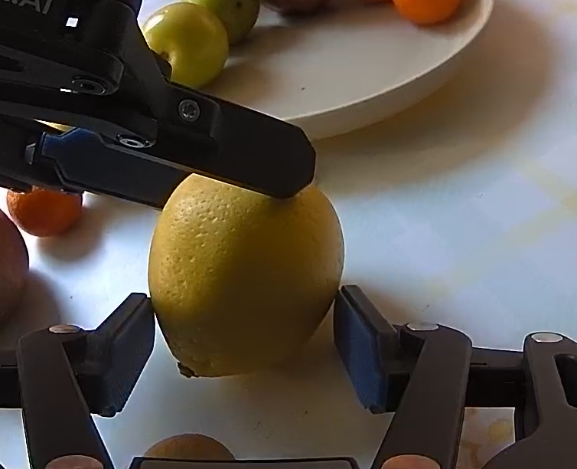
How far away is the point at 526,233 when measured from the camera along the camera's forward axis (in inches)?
7.22

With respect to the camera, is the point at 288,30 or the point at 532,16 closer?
the point at 532,16

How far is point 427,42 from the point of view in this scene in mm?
278

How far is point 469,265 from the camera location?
0.596 ft

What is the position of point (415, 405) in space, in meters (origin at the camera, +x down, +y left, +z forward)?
(0.024, -0.018, 0.076)

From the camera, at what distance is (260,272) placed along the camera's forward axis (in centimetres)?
12.0

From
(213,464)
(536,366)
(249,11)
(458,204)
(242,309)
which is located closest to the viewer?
(213,464)

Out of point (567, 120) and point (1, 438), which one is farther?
point (567, 120)

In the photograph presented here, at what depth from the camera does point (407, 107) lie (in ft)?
0.815

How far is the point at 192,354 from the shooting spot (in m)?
0.128

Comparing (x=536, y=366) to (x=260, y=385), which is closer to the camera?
(x=536, y=366)

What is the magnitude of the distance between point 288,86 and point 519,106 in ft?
0.381

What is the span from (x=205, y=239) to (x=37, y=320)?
0.131 m

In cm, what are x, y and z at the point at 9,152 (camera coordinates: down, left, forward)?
(-2.3, 8.3, 15.4)

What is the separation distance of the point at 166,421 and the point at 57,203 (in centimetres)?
12.0

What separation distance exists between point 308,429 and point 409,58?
19.1 centimetres

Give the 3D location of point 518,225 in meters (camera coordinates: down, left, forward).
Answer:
(-0.002, -0.080, 0.187)

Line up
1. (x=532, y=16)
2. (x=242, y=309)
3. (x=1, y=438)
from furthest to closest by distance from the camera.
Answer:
(x=532, y=16), (x=1, y=438), (x=242, y=309)

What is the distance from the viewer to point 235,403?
16.9cm

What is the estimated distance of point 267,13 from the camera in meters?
0.349

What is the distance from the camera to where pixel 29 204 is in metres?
0.236

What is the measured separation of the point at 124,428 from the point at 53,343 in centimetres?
9.3

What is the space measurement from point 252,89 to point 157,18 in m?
0.065
